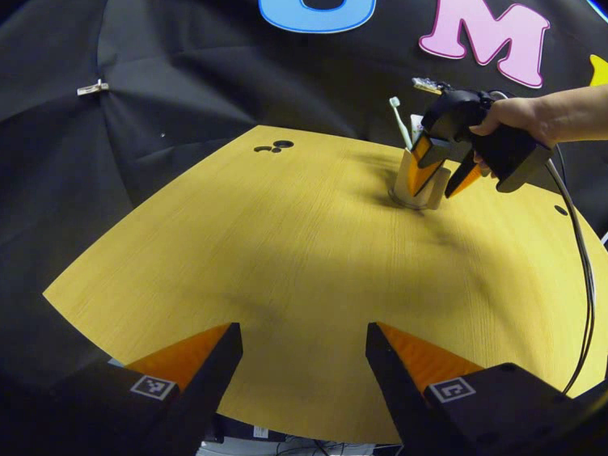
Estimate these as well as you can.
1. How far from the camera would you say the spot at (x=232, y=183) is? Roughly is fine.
48 cm
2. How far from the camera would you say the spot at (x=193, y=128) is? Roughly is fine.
66 cm
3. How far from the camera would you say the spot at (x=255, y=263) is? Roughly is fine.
32 cm
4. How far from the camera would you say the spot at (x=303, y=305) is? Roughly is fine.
28 cm
